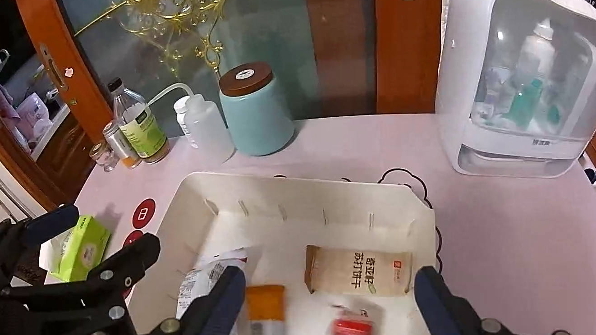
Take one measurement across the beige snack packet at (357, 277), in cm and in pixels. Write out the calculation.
Physical size ≈ 5.5 cm
Edges: (356, 294), (359, 249)
Size in the image = √((359 − 356)² + (294 − 249)²) = 45 px
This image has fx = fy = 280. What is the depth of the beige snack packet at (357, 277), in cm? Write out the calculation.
Depth = focal length × physical size / size in the image = 280 × 5.5 / 45 = 34.2 cm
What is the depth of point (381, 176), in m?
0.42
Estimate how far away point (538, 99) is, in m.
0.28
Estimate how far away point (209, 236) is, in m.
0.38
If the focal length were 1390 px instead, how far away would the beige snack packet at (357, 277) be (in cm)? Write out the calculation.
Depth = focal length × physical size / size in the image = 1390 × 5.5 / 45 = 169.9 cm
